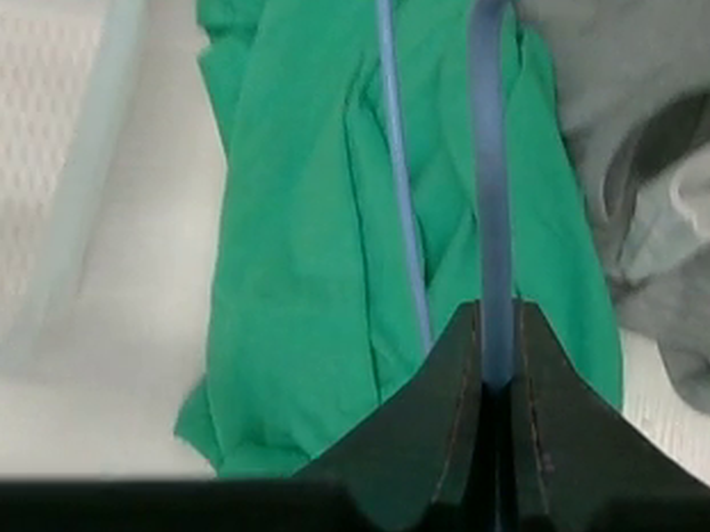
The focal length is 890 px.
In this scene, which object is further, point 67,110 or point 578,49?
point 67,110

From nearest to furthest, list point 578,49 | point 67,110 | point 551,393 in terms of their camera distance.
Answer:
point 551,393 < point 578,49 < point 67,110

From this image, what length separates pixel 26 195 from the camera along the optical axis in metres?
0.565

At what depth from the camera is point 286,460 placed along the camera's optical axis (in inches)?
19.25

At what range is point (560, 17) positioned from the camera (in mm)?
449

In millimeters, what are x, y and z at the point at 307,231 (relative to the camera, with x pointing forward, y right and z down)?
(503, -25, -19)

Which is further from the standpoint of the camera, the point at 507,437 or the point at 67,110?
the point at 67,110

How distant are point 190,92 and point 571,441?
0.513 m

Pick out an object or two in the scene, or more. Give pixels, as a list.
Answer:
- thin blue hanger (494, 158)

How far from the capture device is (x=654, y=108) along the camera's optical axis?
0.333 metres

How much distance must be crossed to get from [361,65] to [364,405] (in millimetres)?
188

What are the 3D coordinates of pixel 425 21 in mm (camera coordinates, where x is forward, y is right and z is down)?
(476, 38, -132)

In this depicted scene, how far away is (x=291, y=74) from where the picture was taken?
1.762ft

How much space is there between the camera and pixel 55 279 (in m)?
0.453

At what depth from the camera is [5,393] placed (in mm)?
549

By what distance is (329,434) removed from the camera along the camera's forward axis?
485mm

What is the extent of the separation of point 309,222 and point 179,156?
0.108 m

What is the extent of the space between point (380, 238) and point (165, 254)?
14.2 centimetres
